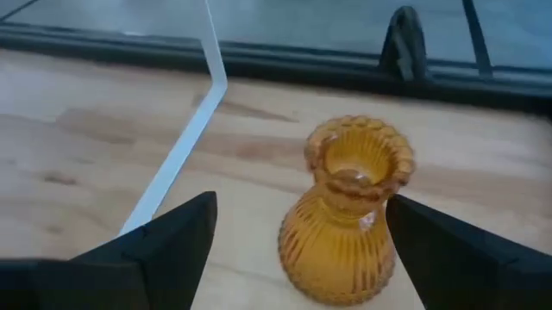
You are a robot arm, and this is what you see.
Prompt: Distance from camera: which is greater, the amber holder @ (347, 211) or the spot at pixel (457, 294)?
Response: The amber holder @ (347, 211)

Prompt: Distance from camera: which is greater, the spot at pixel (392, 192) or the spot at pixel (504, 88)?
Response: The spot at pixel (504, 88)

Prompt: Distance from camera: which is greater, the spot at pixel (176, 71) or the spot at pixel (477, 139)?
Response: The spot at pixel (176, 71)

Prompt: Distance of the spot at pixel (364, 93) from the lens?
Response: 25 cm

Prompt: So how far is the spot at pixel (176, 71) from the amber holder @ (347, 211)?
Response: 25 cm

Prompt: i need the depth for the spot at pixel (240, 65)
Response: 27 cm

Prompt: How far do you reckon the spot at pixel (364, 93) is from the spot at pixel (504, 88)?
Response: 11 cm

